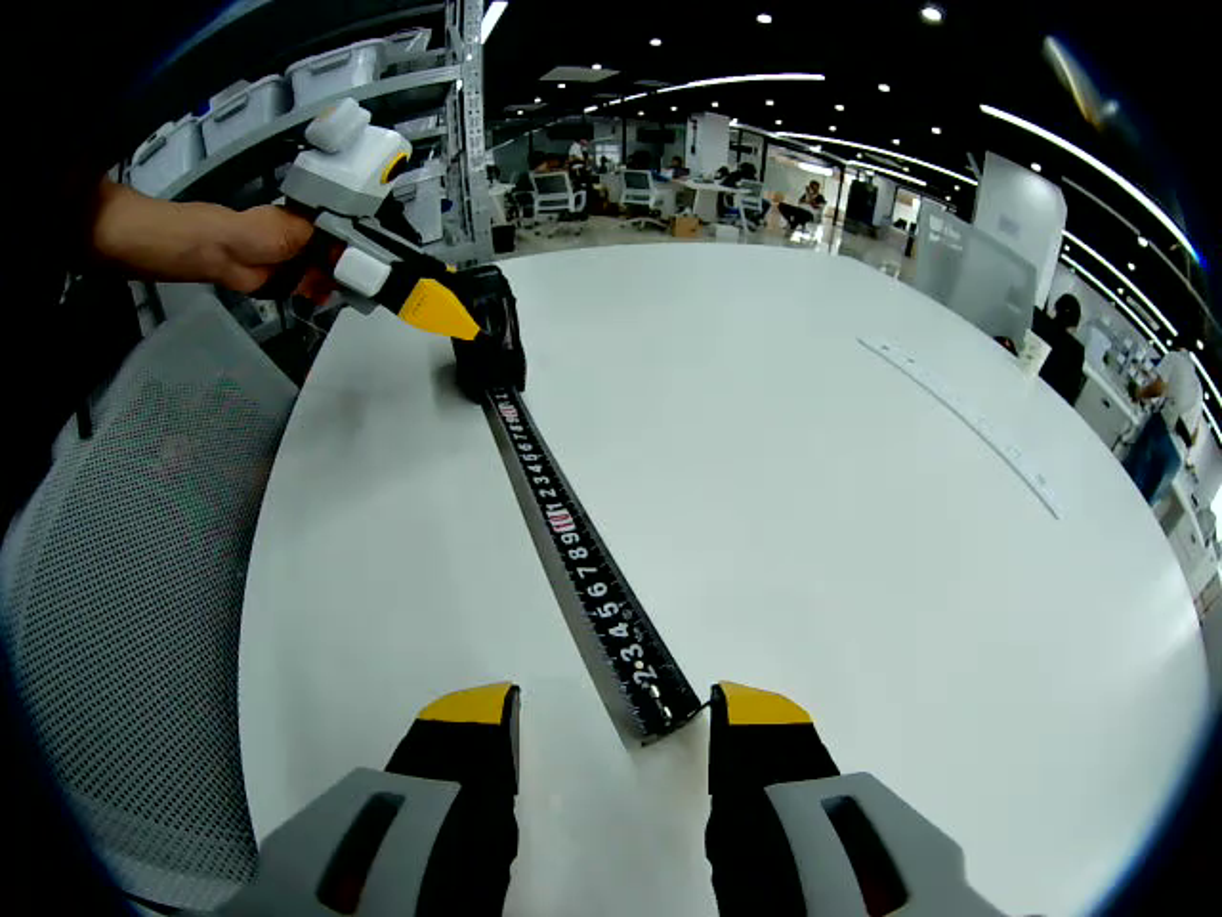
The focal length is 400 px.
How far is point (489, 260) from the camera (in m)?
0.931
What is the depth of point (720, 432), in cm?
24.7
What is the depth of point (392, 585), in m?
0.164
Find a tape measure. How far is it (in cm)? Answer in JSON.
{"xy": [659, 698], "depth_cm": 12.4}
